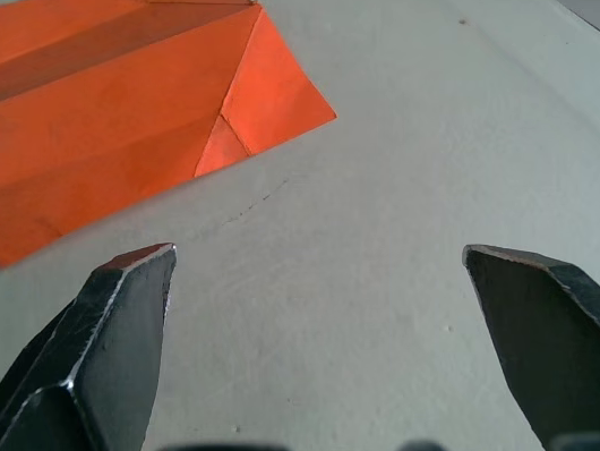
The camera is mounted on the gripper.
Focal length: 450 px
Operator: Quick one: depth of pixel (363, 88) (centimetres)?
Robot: 20.9
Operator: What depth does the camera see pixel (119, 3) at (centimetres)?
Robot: 22.7
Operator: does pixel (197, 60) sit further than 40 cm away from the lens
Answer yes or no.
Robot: no
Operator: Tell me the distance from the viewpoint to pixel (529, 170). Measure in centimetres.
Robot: 19.3
